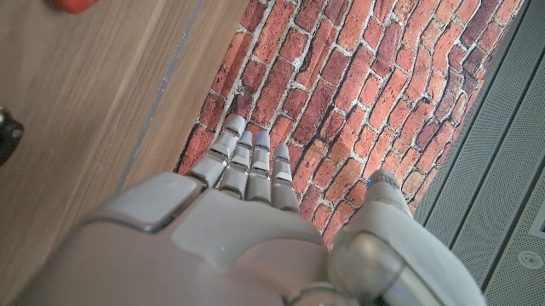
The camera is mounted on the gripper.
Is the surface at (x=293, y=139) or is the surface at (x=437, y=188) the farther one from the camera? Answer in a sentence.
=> I think the surface at (x=437, y=188).
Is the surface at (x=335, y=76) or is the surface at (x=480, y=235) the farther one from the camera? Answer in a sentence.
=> I think the surface at (x=480, y=235).
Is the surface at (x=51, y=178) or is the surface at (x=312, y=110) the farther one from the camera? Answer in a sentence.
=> I think the surface at (x=312, y=110).
